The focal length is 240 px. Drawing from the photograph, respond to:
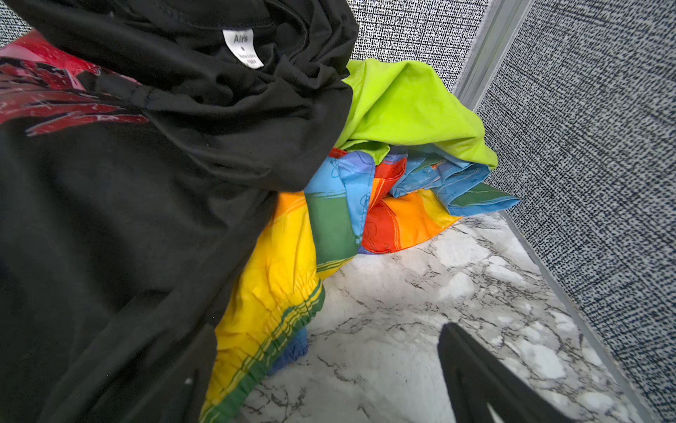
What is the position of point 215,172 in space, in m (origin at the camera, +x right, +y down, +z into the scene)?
(-0.057, -0.014, 0.120)

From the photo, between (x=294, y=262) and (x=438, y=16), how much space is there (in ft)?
1.371

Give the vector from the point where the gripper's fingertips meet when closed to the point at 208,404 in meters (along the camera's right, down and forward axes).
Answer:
(-0.053, 0.035, 0.012)

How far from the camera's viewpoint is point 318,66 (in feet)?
0.533

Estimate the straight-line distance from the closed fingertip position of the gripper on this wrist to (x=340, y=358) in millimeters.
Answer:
89

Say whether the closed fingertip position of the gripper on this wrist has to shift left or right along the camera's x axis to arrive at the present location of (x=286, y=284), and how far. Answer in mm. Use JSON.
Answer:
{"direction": "left", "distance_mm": 23}

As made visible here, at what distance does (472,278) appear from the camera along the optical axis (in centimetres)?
21.9

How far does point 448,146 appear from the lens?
0.210 metres

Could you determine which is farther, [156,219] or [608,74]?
[608,74]

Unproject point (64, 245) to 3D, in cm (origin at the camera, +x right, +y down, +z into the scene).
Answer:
(-10.4, 1.6, 9.2)

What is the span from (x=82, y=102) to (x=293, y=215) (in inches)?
4.81

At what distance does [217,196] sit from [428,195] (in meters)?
0.224

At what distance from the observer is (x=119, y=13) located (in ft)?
0.358

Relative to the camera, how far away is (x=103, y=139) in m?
0.112

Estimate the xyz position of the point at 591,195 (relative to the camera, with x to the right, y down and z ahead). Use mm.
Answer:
(285, -8, 255)

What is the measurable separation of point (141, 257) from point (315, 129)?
11.1 cm

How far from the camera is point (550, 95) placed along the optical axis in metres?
0.300

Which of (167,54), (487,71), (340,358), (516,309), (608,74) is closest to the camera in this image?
(167,54)

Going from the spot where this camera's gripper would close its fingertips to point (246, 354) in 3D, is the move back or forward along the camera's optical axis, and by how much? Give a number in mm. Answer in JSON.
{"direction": "forward", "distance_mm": 26}

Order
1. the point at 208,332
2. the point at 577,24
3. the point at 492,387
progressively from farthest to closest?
the point at 577,24 → the point at 208,332 → the point at 492,387

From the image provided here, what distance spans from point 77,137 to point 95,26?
0.046 metres

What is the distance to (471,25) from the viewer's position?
37.0 centimetres

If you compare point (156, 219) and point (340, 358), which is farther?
point (340, 358)

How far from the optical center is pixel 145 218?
11.0 centimetres

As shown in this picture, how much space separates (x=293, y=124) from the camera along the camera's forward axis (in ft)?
0.459

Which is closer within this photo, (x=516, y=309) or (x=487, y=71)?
(x=516, y=309)

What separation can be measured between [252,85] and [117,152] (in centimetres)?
7.2
